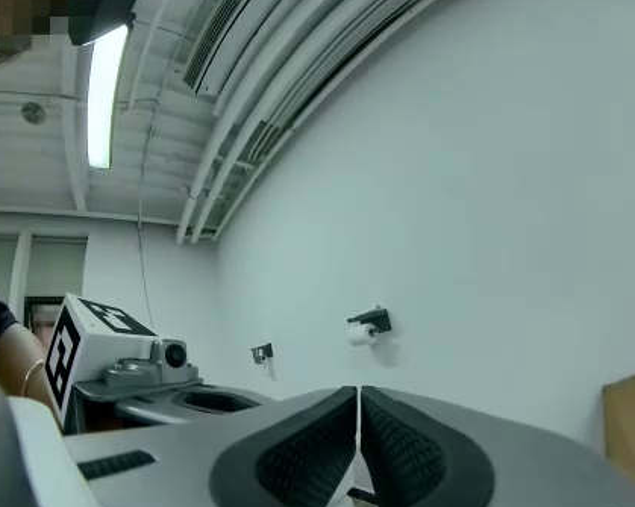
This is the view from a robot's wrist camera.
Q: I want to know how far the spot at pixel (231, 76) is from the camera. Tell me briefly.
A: 124.5 cm.
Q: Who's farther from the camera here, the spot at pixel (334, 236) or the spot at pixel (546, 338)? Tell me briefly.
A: Farther: the spot at pixel (334, 236)
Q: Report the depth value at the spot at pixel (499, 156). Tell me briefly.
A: Estimated at 61.6 cm.
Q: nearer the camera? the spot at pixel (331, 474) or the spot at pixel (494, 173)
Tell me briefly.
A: Should be the spot at pixel (331, 474).
